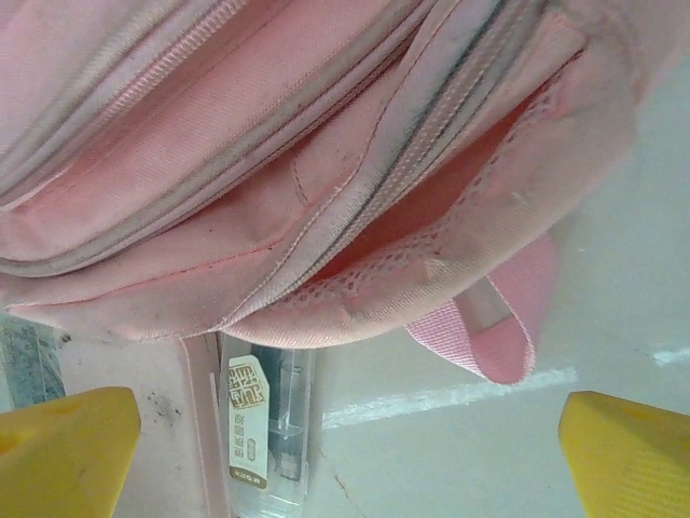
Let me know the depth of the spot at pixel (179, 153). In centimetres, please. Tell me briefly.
From where the picture was taken, the spot at pixel (179, 153) is about 11.6cm away.
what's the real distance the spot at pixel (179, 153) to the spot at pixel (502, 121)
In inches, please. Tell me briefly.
The Euclidean distance from the spot at pixel (179, 153) to the spot at pixel (502, 121) measures 3.3in.
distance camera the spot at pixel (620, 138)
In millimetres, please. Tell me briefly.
Relative to the camera, the spot at pixel (620, 138) sits at a depth of 88mm.
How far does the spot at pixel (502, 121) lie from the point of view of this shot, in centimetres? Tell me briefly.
The spot at pixel (502, 121) is at a depth of 9.2cm.
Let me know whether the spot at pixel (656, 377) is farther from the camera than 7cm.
yep
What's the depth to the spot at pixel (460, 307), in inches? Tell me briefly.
The spot at pixel (460, 307) has a depth from the camera of 6.8in.
